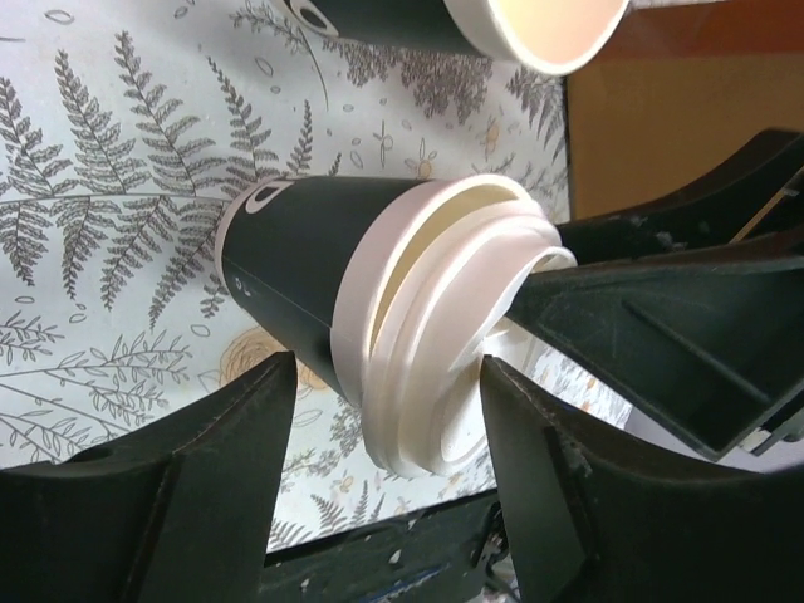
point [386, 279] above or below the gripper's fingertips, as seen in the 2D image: above
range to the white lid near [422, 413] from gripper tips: 2.8 cm
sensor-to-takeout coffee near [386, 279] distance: 11.9 cm
